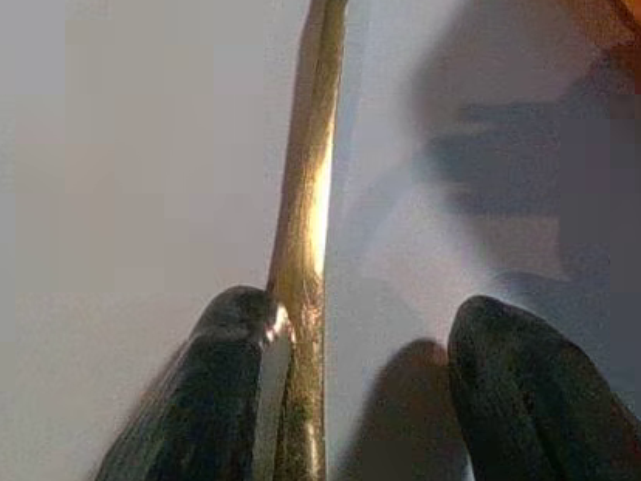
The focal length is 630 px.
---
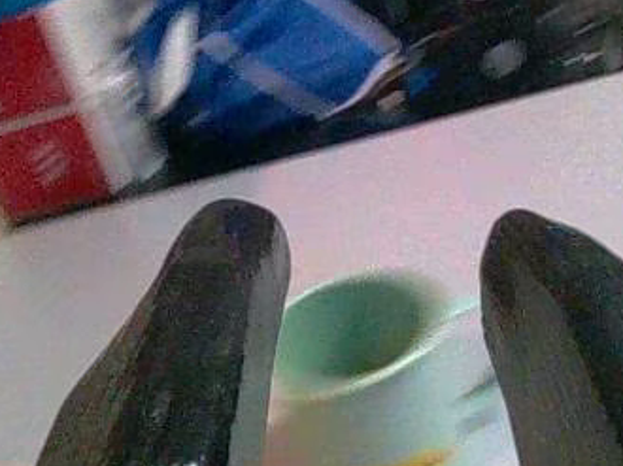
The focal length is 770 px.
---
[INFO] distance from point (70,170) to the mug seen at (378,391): 23.5 inches.
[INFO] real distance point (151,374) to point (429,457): 10.1 inches.
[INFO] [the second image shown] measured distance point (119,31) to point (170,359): 34.3 inches.
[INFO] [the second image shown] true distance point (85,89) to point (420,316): 22.1 inches.
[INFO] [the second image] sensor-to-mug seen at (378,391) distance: 11.3 inches.
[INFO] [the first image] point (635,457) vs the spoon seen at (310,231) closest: Point (635,457).
